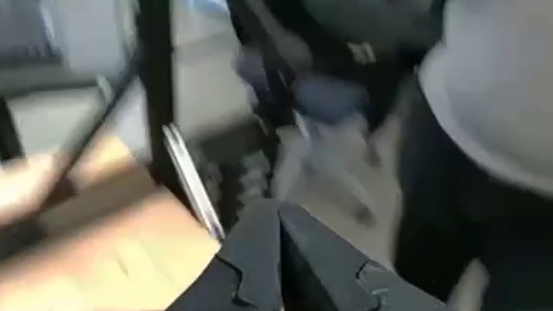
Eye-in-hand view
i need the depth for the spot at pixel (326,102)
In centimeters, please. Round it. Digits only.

152

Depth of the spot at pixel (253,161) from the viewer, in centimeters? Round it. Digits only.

81

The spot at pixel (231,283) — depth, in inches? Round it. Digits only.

3

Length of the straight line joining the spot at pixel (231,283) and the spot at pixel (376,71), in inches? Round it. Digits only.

63

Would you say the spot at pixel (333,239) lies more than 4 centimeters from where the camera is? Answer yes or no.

yes

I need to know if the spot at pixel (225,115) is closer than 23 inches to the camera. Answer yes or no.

no

